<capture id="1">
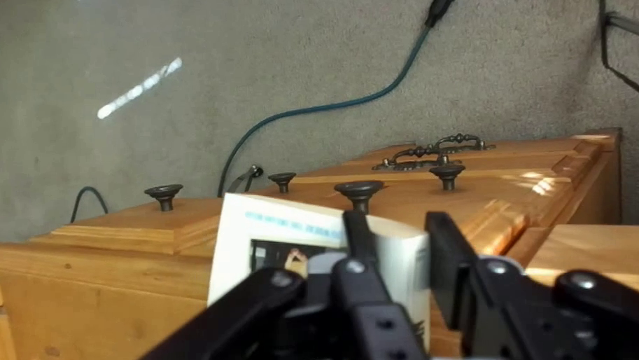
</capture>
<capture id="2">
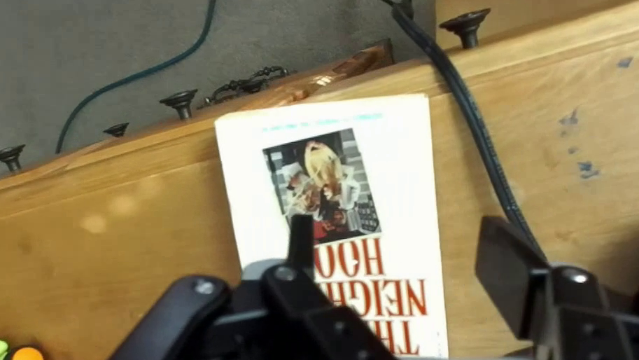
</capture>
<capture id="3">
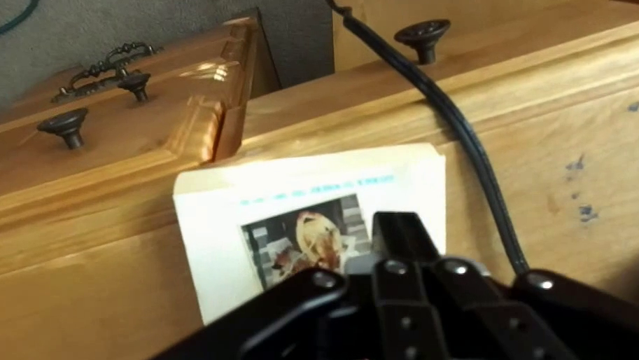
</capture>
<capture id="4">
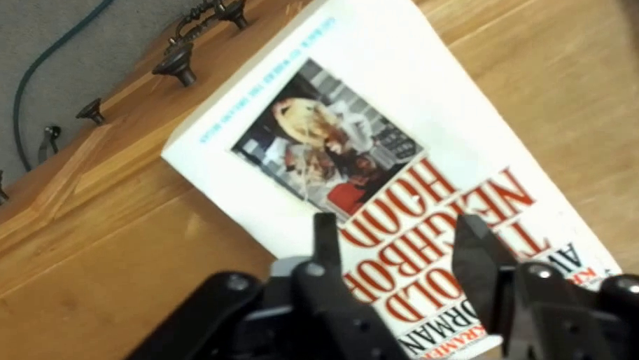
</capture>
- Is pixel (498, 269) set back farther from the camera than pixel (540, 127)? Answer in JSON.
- {"estimate": false}
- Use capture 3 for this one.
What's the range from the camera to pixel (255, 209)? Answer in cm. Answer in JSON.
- {"estimate_cm": 19.8}
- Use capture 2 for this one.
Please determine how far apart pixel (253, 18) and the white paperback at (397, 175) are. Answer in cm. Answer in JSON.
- {"estimate_cm": 85.5}
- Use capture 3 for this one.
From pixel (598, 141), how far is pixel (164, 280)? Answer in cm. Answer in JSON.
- {"estimate_cm": 19.9}
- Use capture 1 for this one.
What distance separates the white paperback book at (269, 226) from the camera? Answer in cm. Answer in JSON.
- {"estimate_cm": 18.2}
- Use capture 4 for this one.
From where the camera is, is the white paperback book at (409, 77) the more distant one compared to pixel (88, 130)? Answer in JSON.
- {"estimate": false}
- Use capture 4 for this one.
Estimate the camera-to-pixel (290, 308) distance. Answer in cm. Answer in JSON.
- {"estimate_cm": 11.8}
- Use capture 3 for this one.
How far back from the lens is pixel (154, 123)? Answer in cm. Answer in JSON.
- {"estimate_cm": 31.3}
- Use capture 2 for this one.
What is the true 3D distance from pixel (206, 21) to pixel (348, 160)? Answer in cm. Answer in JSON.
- {"estimate_cm": 89.2}
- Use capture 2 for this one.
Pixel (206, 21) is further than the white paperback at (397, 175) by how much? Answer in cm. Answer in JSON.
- {"estimate_cm": 79.9}
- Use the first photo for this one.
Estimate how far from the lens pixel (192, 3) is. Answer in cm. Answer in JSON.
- {"estimate_cm": 126.4}
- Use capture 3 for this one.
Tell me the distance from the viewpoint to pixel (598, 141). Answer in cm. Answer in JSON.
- {"estimate_cm": 22.3}
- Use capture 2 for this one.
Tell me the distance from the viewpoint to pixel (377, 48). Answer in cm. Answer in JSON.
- {"estimate_cm": 90.7}
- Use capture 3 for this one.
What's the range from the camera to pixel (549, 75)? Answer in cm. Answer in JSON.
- {"estimate_cm": 21.8}
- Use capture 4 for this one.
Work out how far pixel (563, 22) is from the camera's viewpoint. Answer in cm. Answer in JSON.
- {"estimate_cm": 18.8}
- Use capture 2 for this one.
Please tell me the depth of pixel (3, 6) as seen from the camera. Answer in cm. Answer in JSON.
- {"estimate_cm": 115.7}
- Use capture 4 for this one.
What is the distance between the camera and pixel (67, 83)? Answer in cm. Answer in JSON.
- {"estimate_cm": 104.3}
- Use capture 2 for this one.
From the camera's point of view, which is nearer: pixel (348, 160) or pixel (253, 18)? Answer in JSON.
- {"estimate": "pixel (348, 160)"}
